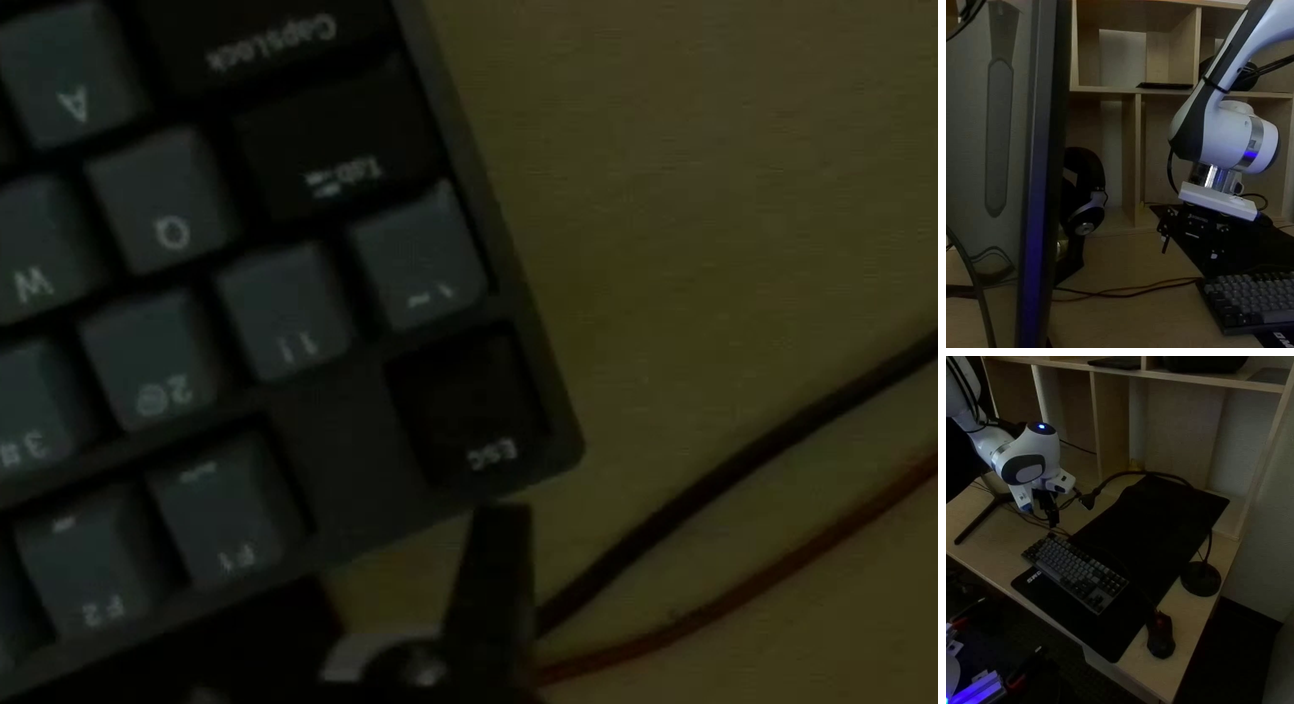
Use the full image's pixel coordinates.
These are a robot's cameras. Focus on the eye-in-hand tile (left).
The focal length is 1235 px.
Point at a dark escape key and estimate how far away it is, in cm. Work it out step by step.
Location: (470, 405)
Edges: (445, 342), (494, 476)
Span in pixels = sqrt((494 - 445)^2 + (476 - 342)^2) = 143 px
Real span: about 2.2 cm
Depth = focal length * real span / span in pixels = 1235 * 2.2 / 143 = 19.0 cm
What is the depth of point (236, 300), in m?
0.172
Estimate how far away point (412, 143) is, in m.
0.173
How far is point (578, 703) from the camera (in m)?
0.235
